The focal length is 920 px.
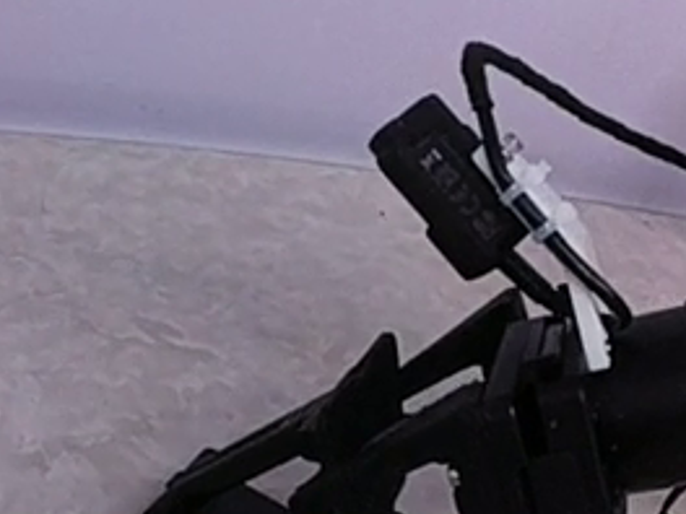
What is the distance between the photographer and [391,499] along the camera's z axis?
269 mm

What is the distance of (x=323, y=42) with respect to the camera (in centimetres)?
66.0

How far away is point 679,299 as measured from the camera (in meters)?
0.695

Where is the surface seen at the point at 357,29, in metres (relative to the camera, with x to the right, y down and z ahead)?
(0.011, -0.167, 0.662)

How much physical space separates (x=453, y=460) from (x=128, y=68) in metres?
0.456

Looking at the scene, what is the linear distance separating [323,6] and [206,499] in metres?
0.403

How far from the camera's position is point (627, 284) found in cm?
68.7

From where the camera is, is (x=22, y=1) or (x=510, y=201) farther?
(x=22, y=1)

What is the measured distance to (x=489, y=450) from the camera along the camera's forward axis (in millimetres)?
244

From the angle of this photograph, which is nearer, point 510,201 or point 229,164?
point 510,201

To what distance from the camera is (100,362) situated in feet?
1.444

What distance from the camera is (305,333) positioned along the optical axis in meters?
0.510

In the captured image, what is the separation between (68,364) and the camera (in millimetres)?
431

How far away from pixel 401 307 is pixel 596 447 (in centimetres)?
31.8

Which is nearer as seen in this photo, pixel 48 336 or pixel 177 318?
pixel 48 336

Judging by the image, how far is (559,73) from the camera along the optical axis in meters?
0.737

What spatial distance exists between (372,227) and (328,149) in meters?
0.109

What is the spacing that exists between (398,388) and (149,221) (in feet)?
0.886

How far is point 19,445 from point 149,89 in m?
0.329

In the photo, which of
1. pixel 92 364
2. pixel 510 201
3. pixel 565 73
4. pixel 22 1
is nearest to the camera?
pixel 510 201

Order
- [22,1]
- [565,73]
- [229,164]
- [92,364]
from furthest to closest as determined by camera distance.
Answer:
1. [565,73]
2. [229,164]
3. [22,1]
4. [92,364]

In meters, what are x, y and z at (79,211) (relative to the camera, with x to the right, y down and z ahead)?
(-0.159, -0.029, 0.540)

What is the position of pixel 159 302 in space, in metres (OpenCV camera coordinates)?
(-0.100, 0.024, 0.493)
